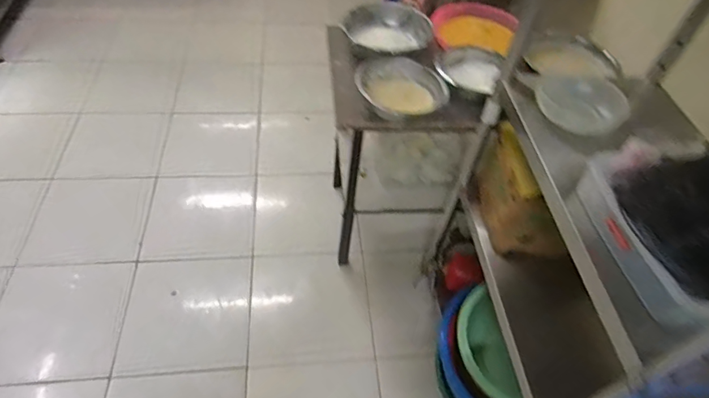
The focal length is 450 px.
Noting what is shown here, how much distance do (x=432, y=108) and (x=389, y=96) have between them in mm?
110

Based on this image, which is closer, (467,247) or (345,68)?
(345,68)

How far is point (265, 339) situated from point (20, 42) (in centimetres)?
209.6

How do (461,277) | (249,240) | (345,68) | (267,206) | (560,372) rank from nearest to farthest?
1. (560,372)
2. (345,68)
3. (461,277)
4. (249,240)
5. (267,206)

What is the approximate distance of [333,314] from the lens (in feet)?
4.999

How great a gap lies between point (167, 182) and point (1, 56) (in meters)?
1.254

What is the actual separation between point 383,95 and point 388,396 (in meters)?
0.869

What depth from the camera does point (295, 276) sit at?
1.605 metres

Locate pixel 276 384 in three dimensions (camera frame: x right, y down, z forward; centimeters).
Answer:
(-23.6, 56.0, 135.2)

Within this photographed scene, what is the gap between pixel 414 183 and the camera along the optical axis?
145.5 centimetres

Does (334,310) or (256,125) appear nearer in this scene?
(334,310)

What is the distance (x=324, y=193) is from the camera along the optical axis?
183.4cm

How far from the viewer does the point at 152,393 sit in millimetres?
1331

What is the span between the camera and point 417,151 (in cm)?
144.0

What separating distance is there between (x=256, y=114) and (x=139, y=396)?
1.269 metres

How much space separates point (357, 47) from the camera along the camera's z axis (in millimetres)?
1201

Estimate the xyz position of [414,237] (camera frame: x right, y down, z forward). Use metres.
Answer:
(0.213, 0.135, 1.585)

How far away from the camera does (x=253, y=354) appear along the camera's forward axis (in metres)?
1.402

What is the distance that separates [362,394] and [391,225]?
578 mm

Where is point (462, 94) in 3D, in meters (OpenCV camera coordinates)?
(0.277, -0.267, 1.149)

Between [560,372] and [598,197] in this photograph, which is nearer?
[598,197]

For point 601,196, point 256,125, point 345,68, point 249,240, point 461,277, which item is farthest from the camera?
point 256,125

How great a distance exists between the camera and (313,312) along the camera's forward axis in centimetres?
152.1
